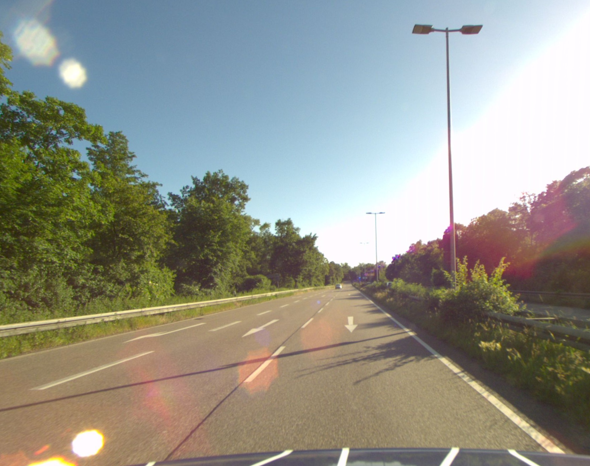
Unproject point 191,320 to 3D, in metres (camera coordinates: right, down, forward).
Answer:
(-5.38, 4.69, 17.77)

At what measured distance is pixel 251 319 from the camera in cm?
1663

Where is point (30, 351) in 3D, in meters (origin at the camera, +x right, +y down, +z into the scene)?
(-7.11, 3.30, 9.67)

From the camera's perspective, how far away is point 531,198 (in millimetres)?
54503

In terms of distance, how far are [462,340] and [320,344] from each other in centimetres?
371

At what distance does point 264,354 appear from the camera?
7.70m

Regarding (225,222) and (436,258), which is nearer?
(225,222)

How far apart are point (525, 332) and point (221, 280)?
29885 mm

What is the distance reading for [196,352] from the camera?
28.3 feet

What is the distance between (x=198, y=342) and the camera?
10.2 meters

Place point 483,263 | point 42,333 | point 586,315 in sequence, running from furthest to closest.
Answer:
point 483,263 → point 586,315 → point 42,333

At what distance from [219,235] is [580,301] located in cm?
2621

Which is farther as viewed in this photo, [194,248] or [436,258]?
[436,258]

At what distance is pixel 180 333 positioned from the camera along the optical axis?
42.2 ft

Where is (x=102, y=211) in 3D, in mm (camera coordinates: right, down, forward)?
(-9703, -907, 18984)

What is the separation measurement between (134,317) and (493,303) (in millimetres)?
13602

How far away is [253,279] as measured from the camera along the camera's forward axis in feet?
164

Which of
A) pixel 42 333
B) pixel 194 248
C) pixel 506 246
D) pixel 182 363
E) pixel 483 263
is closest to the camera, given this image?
pixel 182 363

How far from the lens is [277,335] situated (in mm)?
10642

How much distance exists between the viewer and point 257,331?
1179cm

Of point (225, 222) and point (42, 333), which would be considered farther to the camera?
point (225, 222)

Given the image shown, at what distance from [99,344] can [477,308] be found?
38.2 feet

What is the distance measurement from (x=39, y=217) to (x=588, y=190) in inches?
2102
